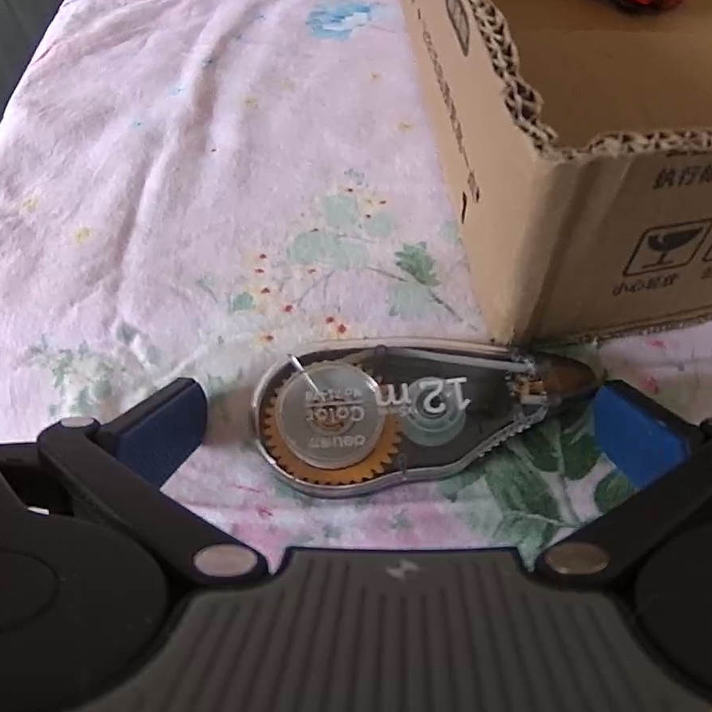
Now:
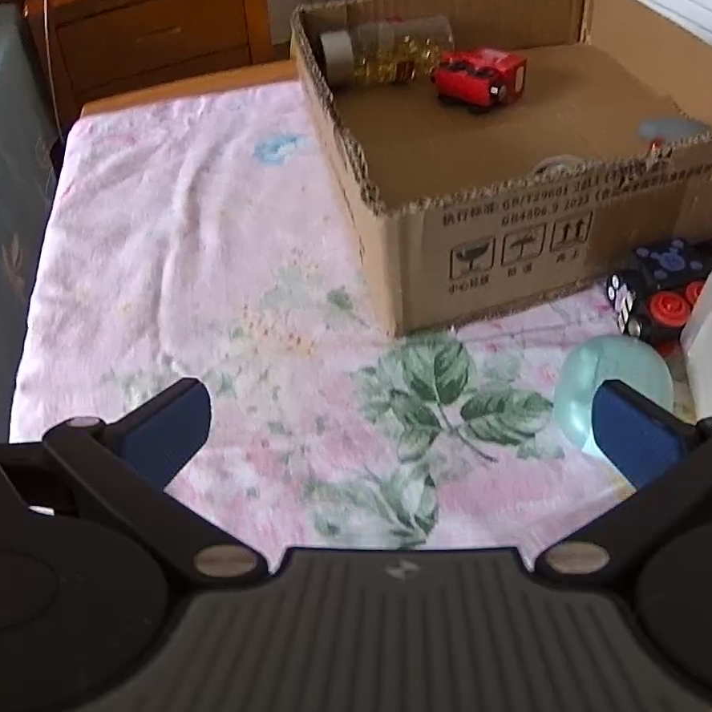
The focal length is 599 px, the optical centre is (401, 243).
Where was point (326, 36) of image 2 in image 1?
out of view
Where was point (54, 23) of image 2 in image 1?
out of view
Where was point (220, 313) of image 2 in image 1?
[218, 264]
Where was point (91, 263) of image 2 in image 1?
[49, 159]
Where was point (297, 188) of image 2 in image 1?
[364, 76]
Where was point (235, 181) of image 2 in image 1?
[274, 56]
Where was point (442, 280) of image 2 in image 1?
[611, 273]
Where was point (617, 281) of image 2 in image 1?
out of view
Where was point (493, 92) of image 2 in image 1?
out of view
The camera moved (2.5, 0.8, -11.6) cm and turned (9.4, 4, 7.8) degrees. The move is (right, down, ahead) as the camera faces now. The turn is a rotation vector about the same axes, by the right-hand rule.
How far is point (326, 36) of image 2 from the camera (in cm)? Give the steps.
Same point in image 1: out of view, so can't triangulate
Depth: about 39.4 cm
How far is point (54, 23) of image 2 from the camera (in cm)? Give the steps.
Same point in image 1: out of view, so can't triangulate
Depth: about 92.2 cm
